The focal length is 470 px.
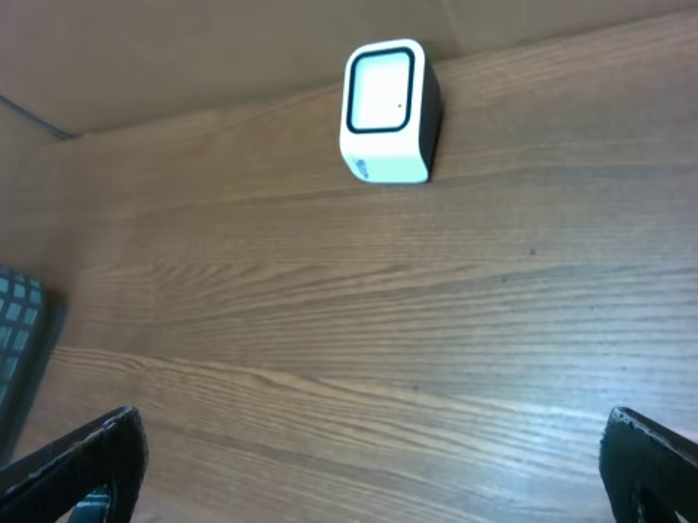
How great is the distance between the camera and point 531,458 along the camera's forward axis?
14.12 inches

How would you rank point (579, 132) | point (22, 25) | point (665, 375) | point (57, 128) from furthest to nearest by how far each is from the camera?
point (57, 128) > point (22, 25) > point (579, 132) > point (665, 375)

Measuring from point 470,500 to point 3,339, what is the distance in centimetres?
60.3

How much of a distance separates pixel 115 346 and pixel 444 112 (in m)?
0.511

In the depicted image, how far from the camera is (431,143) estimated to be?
481mm

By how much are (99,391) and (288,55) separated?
1.621 feet

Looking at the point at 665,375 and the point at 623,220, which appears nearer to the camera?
the point at 665,375

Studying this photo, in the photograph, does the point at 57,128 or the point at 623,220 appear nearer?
the point at 623,220

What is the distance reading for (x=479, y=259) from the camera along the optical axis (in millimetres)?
434

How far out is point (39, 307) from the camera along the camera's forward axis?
66.6 cm

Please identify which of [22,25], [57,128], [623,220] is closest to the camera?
[623,220]

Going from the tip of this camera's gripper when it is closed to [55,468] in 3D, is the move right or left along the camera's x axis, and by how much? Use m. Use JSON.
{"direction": "left", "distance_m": 0.048}

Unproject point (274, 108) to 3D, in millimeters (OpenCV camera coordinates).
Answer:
(-102, -211, 652)

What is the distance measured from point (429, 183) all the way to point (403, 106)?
0.277 ft

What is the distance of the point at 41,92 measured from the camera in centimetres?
81.7

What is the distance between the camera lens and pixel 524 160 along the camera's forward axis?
1.465 feet

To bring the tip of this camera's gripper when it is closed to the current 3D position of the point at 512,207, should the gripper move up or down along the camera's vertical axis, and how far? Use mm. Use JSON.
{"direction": "up", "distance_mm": 86}

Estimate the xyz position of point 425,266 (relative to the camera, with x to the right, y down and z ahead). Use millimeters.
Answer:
(75, 5, 458)

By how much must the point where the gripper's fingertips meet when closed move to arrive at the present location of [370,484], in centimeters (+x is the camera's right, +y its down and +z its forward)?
(1.5, 16.1, 31.7)

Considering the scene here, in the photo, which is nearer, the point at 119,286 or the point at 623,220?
the point at 623,220

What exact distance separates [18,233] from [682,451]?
102.9cm

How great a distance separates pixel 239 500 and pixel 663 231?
0.457 metres

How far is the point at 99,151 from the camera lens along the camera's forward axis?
0.835 m

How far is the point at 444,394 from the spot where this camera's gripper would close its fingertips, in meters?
0.333

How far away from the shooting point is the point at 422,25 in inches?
20.00

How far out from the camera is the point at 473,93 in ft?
1.650

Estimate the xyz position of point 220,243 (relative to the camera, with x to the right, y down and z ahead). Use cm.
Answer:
(-16.3, -2.3, 60.9)
